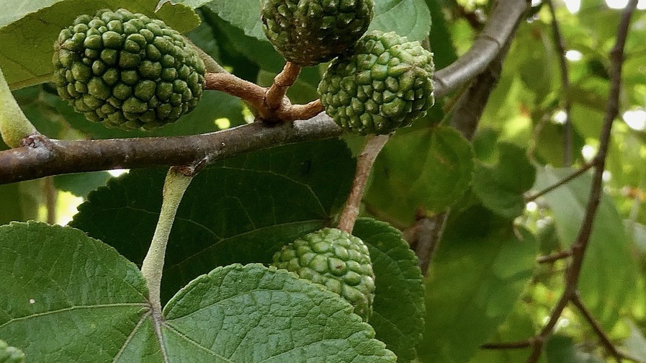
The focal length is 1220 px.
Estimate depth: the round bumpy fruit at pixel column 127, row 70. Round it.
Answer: around 18 cm
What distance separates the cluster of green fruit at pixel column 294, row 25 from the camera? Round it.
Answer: around 19 cm
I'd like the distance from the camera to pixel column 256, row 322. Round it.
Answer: around 18 cm
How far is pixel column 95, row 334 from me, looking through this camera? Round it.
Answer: around 18 cm
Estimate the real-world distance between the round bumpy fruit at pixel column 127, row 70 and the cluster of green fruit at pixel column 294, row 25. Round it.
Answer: around 3 cm
